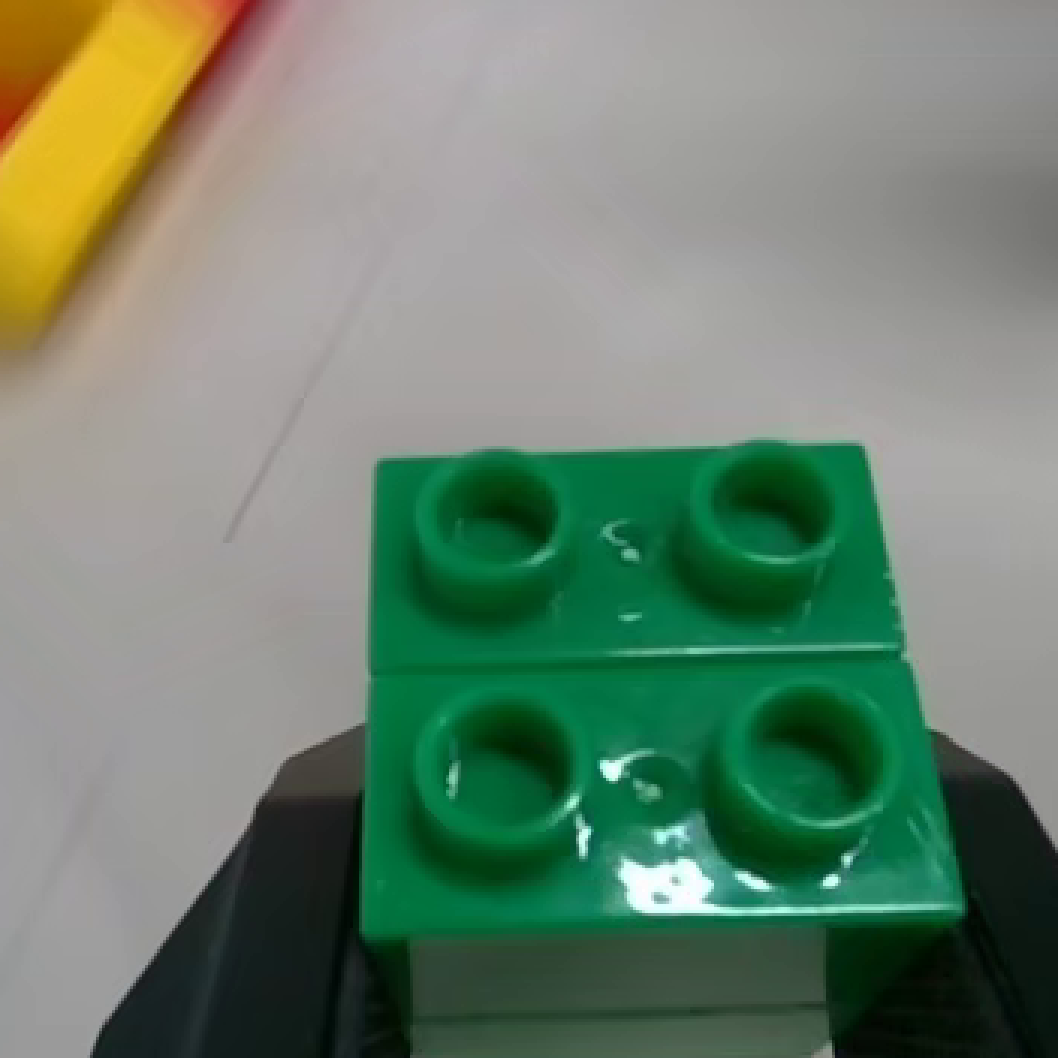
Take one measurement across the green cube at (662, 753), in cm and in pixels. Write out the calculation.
Actual span ≈ 3.4 cm
Edge pixels: (370, 763), (930, 744)
Span in the image = sqrt((930 - 370)^2 + (763 - 744)^2) = 560 px
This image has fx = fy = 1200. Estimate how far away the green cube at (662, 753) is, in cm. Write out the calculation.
Distance = focal length * actual span / span in the image = 1200 * 3.4 / 560 = 7.3 cm
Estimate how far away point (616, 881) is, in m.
0.07
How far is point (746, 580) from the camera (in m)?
0.07
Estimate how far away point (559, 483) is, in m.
0.08
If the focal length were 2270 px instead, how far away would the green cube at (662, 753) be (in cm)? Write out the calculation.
Distance = focal length * actual span / span in the image = 2270 * 3.4 / 560 = 13.8 cm
